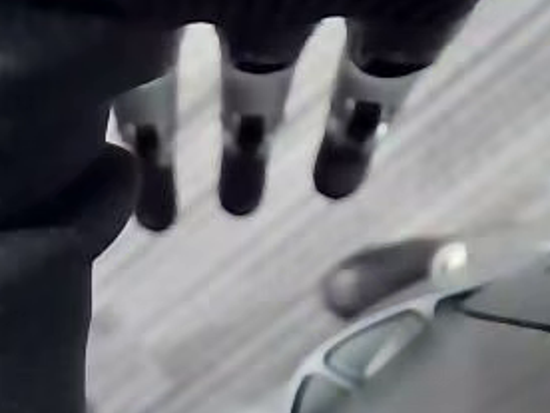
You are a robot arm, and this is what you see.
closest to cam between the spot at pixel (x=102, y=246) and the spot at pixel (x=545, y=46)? the spot at pixel (x=102, y=246)
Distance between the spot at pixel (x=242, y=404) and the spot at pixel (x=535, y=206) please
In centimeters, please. about 32.2 cm
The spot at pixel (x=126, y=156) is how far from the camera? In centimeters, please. about 6.8 cm
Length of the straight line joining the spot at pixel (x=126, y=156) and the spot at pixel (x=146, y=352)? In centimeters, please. about 57.9 cm
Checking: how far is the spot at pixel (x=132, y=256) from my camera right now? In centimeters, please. about 62.1 cm
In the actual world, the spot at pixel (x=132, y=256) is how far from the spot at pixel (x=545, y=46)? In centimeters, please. about 42.0 cm
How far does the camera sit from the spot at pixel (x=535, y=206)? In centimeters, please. about 56.2 cm
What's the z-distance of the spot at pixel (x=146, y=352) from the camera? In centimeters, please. about 61.1 cm
